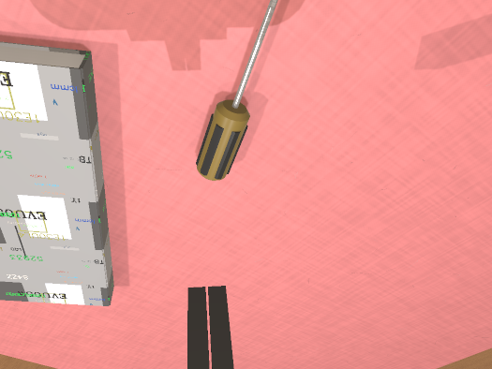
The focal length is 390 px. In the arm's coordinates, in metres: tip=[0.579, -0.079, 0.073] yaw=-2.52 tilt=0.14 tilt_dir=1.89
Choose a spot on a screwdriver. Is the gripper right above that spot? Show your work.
Screwdriver: at (231, 116)
Where the gripper would land: (207, 95)
Offset right in the image ≈ 0.013 m
Offset up in the image ≈ -0.002 m
Image right, in the arm's axes = (cos(yaw), sin(yaw)) = (cos(-2.52), sin(-2.52)) = (-0.813, -0.582)
Image up, in the arm's axes = (-sin(yaw), cos(yaw)) = (0.582, -0.813)
Move = offset right × image right + offset up × image up = 0.013 × (-0.813, -0.582) + (-0.002) × (0.582, -0.813) = (-0.012, -0.006) m
New position = tip + move = (0.579, -0.079) + (-0.012, -0.006) = (0.567, -0.085) m
Distance to move = √((-0.012)² + (-0.006)²) = 0.013 m
Lined up (within 0.02 m)? 0.013 < 0.02, so yes
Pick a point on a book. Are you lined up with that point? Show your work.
Book: at (5, 172)
Where the gripper would land: (207, 95)
Offset right in the image ≈ -0.129 m
Offset up in the image ≈ -0.037 m
Image right, in the arm's axes = (cos(yaw), sin(yaw)) = (cos(-2.52), sin(-2.52)) = (-0.813, -0.582)
Image up, in the arm's axes = (-sin(yaw), cos(yaw)) = (0.582, -0.813)
Move = offset right × image right + offset up × image up = -0.129 × (-0.813, -0.582) + (-0.037) × (0.582, -0.813) = (0.083, 0.105) m
New position = tip + move = (0.579, -0.079) + (0.083, 0.105) = (0.662, 0.026) m
Distance to move = √(0.083² + 0.105²) = 0.134 m
Lined up (within 0.02 m)? 0.134 ≥ 0.02, so no
